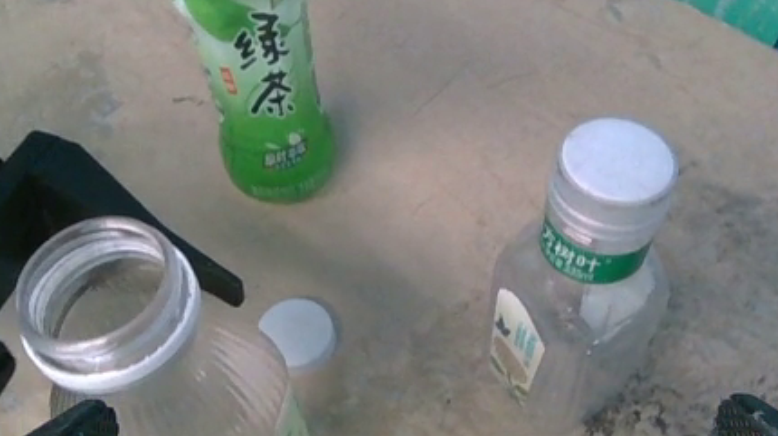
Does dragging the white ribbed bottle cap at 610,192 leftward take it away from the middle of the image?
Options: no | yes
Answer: no
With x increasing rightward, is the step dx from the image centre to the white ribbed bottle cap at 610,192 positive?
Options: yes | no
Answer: yes
